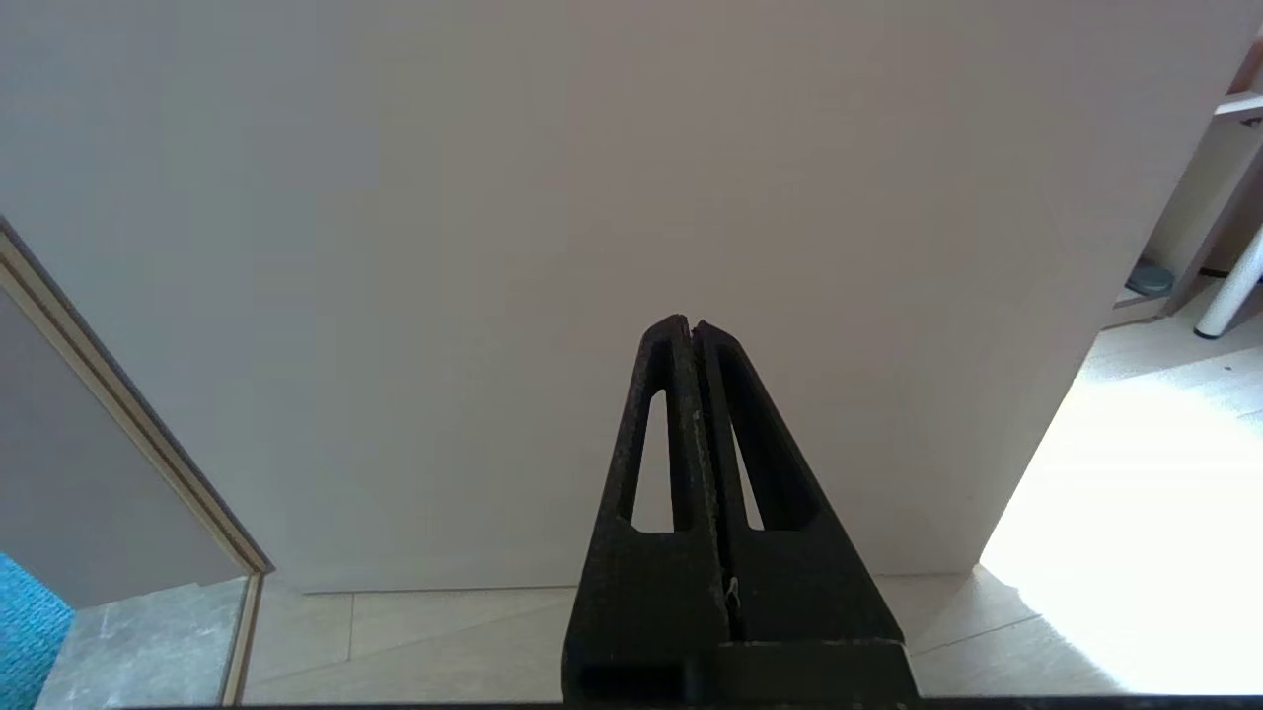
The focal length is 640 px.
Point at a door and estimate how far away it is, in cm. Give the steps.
Pixel: (492, 248)
Opposite edges: (70, 295), (1112, 295)
Size in pixels = 1112 − 70 = 1042 px
Physical size ≈ 91.5 cm
Depth = focal length × physical size ÷ size in pixels = 640 × 91.5 ÷ 1042 = 56.2 cm
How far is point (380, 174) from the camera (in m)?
0.479
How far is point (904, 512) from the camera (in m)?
0.763
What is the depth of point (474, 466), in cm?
70.2
